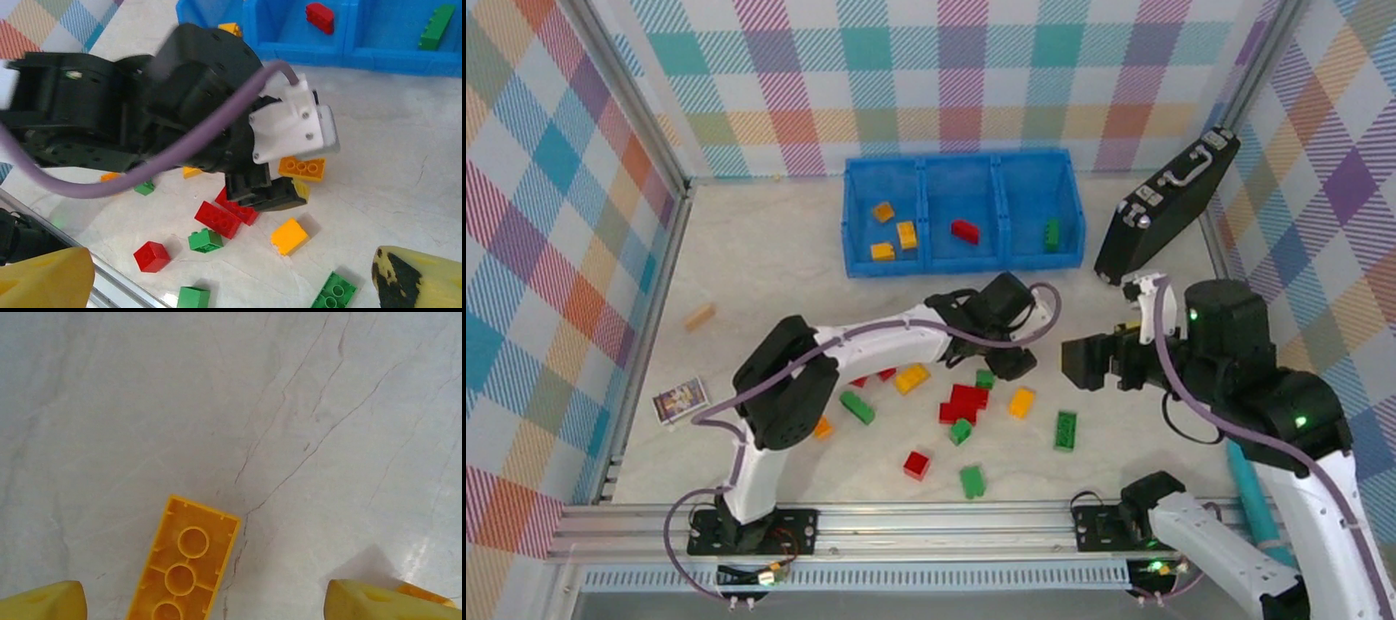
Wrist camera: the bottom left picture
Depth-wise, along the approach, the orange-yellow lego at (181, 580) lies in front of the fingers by 3.9 cm.
